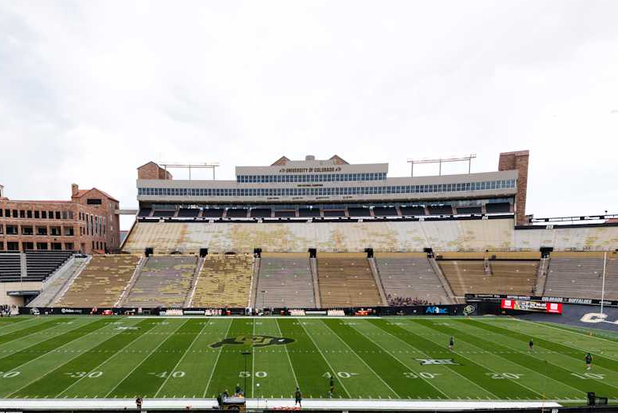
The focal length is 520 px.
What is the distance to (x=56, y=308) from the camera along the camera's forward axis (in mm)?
63668

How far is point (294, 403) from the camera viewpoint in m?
27.8

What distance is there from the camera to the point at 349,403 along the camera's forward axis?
1137 inches

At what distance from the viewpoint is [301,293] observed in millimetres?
70038

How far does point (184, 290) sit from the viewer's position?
6896 centimetres

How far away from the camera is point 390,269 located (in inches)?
3125

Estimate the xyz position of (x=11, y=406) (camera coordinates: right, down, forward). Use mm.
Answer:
(-16883, 11385, 26544)

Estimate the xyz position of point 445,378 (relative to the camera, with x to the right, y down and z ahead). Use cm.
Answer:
(896, 1191, 3463)

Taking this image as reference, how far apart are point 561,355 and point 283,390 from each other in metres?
24.5

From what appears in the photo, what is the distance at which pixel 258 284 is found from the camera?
72.0 metres

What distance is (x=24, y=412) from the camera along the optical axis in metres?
23.6

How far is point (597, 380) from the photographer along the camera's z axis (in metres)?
35.2

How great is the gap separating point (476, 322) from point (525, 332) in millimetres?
6715

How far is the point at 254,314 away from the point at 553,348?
3219 centimetres

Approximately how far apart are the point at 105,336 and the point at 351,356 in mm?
23941

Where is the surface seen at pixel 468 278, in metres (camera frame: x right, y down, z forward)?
(22.40, 11.42, 77.03)
